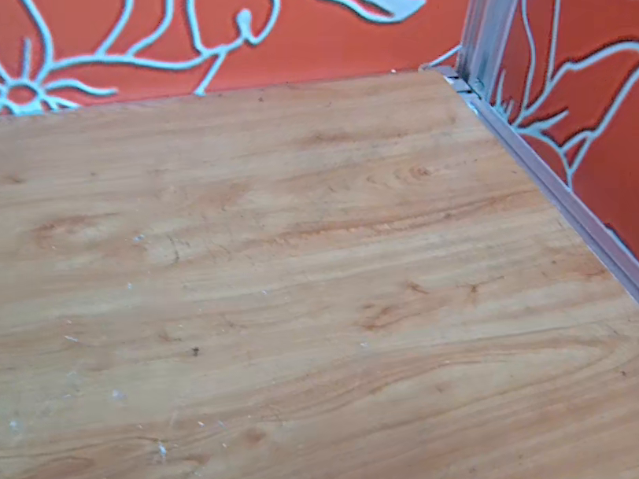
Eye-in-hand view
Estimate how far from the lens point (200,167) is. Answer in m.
Point (200,167) sits about 0.432 m away.
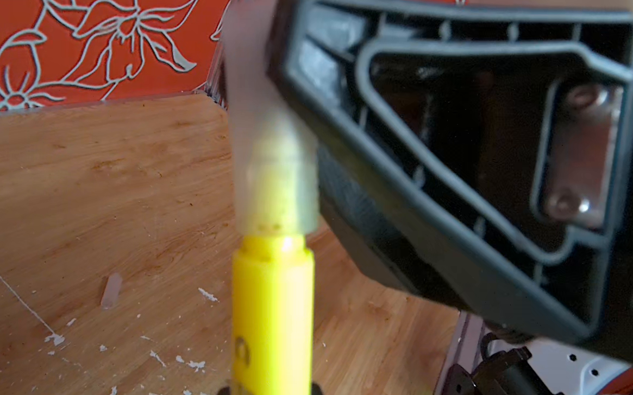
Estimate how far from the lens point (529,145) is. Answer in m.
Point (529,145) sits about 0.085 m away.
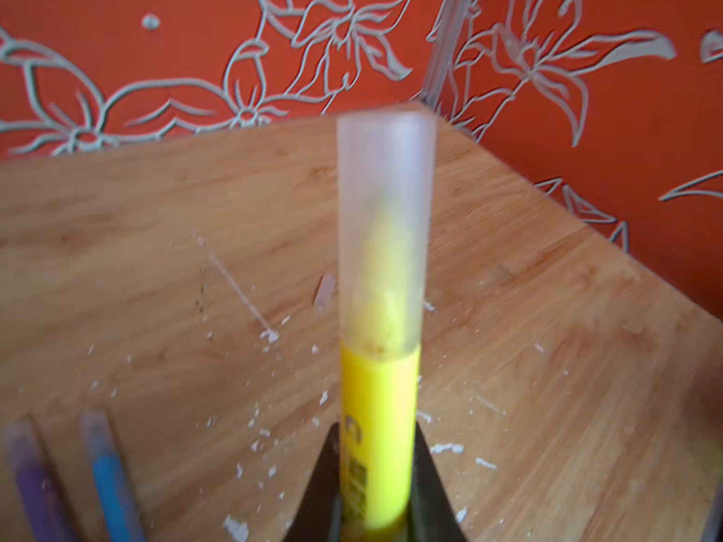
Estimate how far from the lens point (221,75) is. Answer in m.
Point (221,75) sits about 0.499 m away.
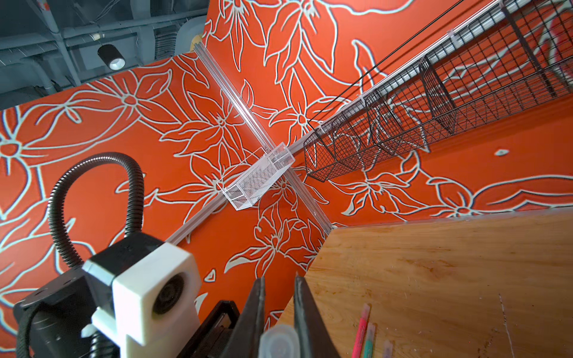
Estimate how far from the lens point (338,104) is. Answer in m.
Point (338,104) sits about 0.598 m away.
